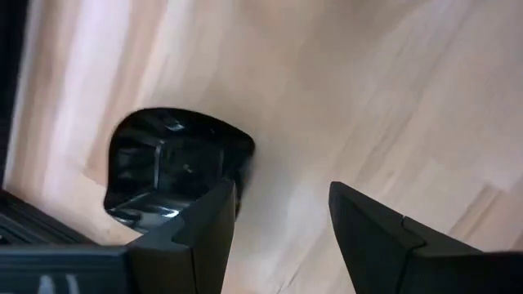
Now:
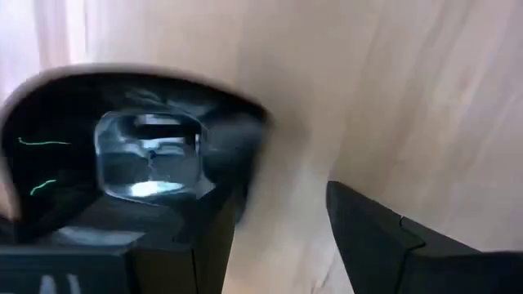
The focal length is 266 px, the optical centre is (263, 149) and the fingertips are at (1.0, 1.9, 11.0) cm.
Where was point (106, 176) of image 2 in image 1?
[159, 176]
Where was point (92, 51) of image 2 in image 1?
[158, 93]
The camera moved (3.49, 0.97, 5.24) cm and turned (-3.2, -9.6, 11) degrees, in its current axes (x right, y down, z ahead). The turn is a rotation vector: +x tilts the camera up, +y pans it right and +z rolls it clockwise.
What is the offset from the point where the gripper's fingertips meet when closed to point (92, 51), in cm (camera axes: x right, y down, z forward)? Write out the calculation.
Match in image 1: (158, 93)
Lens distortion: small
Corrected for the turn = (158, 93) rotated by (3.2, 9.6, -11) degrees = (196, 97)
Disparity in x = 196 − 92 = 104 px
Pixels from centre = 196 − 263 = -67 px
Depth = (focal length × move right − pixels from centre × move ahead) ÷ disparity = (266 × 3.49 − (-67) × 5.24) ÷ 104 = (928.34 − (-351.08)) ÷ 104 = 1279.42 ÷ 104 = 12.3 cm
Right of the camera = (x − centre x) × depth ÷ focal length = (92 − 263) × 12.3 ÷ 266 = -7.9 cm
Down from the camera = (y − centre y) × depth ÷ focal length = (51 − 149) × 12.3 ÷ 266 = -4.5 cm
Offset = (right, down, depth) − fingertips = (-7.9, -4.5, 12.3) − (1.0, 1.9, 11.0) = (-8.9, -6.4, 1.3) cm
Between the fingers? no
